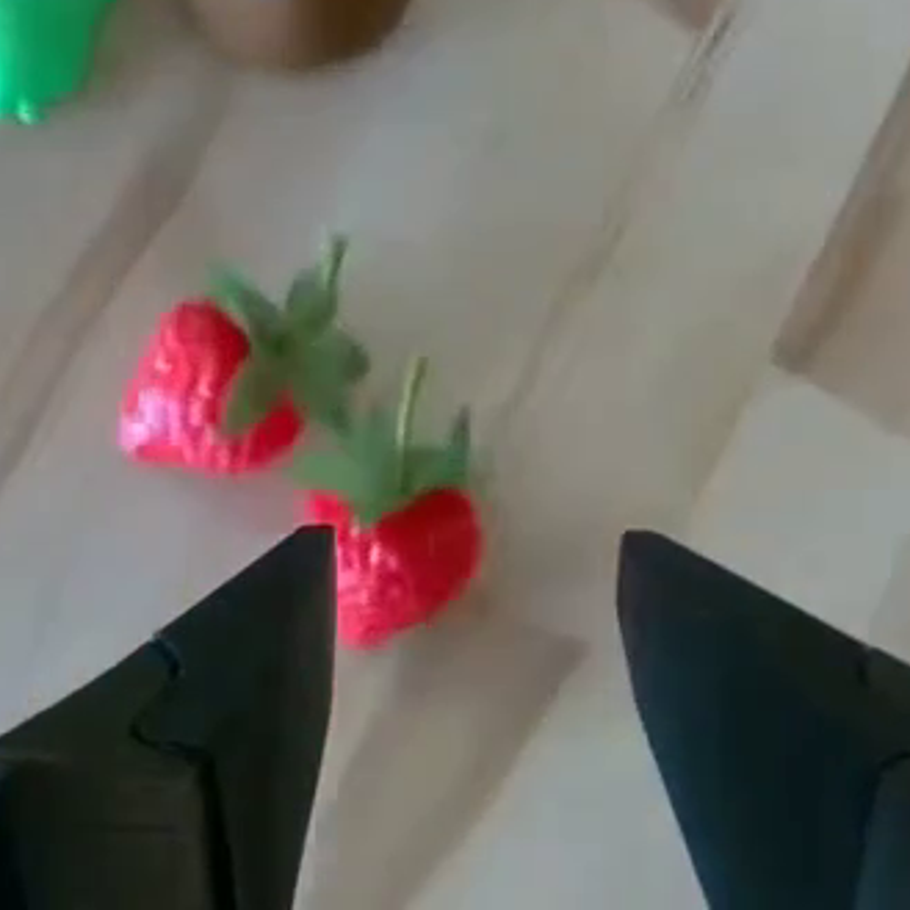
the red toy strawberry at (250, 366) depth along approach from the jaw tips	0.045 meters.
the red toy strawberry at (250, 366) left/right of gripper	Left.
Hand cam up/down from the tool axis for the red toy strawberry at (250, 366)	Up.
